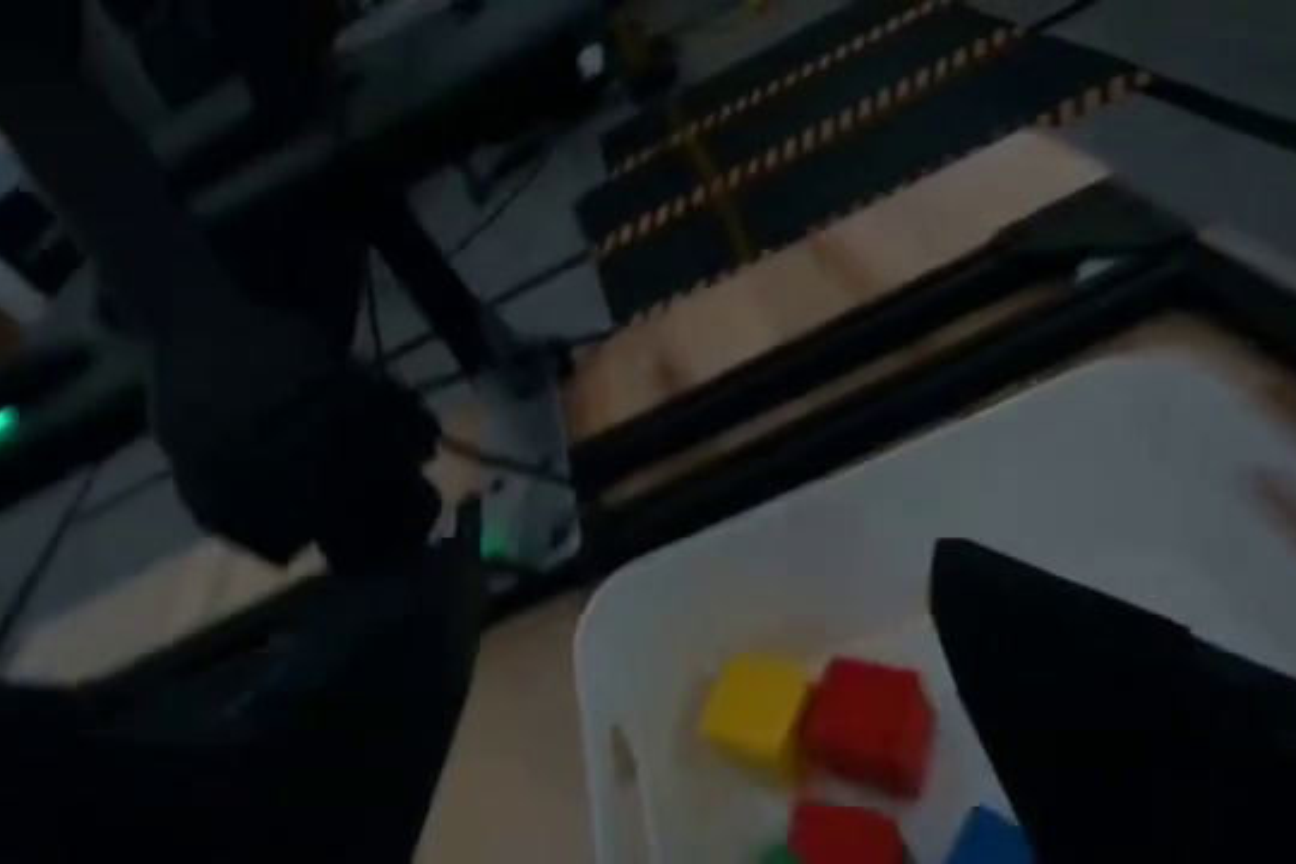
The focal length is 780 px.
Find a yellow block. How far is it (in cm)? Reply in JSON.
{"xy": [754, 709], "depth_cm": 25.0}
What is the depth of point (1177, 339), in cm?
31.1
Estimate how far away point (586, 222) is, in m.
2.575
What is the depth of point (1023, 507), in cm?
23.8
